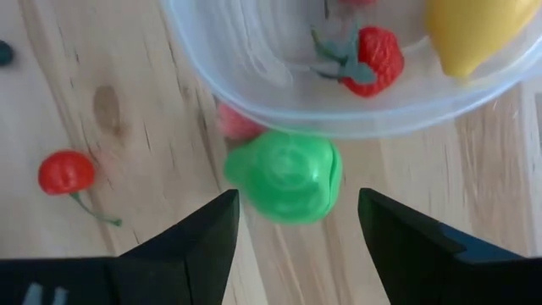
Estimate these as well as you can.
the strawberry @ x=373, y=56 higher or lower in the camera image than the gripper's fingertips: higher
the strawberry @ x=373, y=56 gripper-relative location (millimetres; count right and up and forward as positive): (31, 54, 32)
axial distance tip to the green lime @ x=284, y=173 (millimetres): 11
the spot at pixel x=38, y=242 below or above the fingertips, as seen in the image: below
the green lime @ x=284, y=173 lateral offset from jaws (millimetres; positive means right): -8
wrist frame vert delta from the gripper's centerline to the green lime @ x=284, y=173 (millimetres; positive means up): 7
